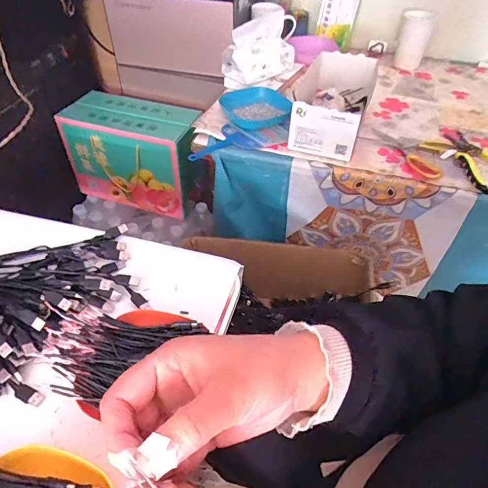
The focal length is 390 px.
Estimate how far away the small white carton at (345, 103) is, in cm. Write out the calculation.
Opposite edges: (341, 53), (318, 156)
Physical span ≈ 20.9 cm
Apparent span = sqrt((341 - 318)^2 + (156 - 53)^2) = 106 px
Distance from the camera = focal length * physical span / apparent span = 390 * 20.9 / 106 = 76.9 cm
